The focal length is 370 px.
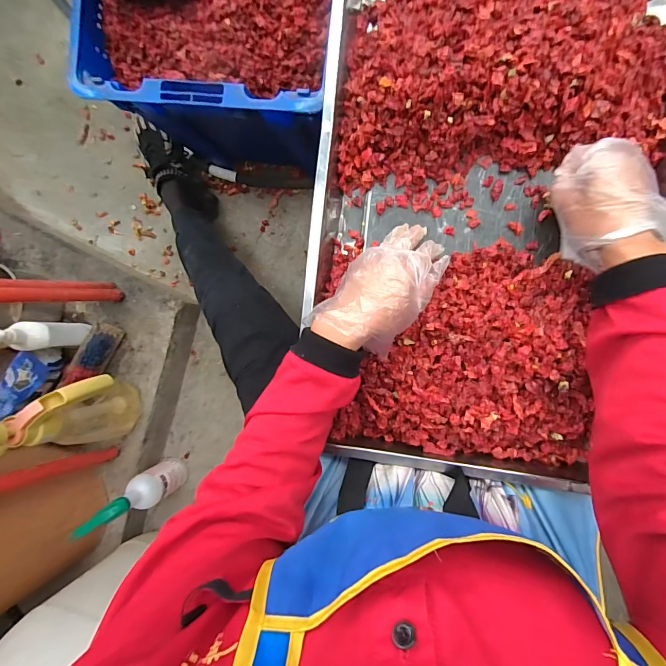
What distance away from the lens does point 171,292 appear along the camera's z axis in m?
0.832

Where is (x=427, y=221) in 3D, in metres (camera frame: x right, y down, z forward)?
(0.119, -0.135, 0.457)

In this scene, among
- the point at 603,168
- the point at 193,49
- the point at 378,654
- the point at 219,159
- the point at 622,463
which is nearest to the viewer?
the point at 378,654

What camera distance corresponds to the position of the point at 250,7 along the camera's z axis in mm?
570

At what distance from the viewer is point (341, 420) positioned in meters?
0.455

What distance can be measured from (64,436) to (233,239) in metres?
0.510

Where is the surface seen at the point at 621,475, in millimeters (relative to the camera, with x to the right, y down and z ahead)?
(245, 122, 293)

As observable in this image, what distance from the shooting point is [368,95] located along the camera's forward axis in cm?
43.9

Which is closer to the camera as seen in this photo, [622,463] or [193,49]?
[622,463]

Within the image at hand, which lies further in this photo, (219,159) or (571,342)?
(219,159)

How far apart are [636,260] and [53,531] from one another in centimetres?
96.7

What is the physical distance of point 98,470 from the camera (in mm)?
849

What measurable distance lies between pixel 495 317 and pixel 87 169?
3.306 feet

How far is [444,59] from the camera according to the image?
404mm

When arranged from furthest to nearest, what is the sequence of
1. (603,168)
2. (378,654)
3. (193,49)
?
1. (193,49)
2. (603,168)
3. (378,654)

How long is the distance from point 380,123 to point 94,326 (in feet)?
2.337

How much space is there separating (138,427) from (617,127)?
953 millimetres

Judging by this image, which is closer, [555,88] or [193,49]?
[555,88]

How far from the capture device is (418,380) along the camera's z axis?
41.4cm

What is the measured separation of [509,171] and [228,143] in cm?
64.6

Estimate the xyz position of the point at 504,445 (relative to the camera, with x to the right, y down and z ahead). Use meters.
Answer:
(0.200, 0.132, 0.414)

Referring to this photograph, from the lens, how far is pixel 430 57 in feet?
1.339

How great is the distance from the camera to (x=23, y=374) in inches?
31.41
